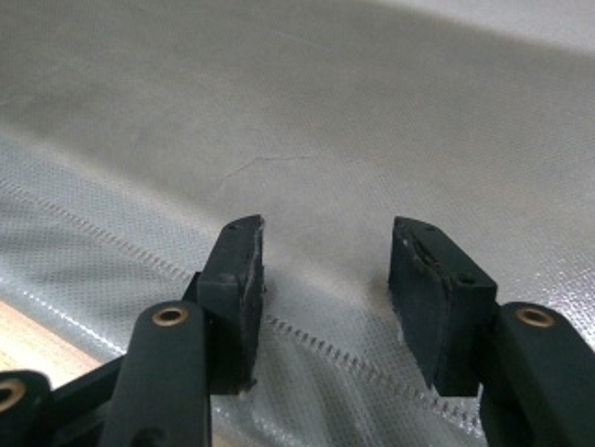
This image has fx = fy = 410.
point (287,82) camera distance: 17.3 centimeters.
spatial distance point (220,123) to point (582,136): 13.2 centimeters.
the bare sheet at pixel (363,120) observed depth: 15.9 centimeters.
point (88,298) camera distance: 9.7 centimeters.
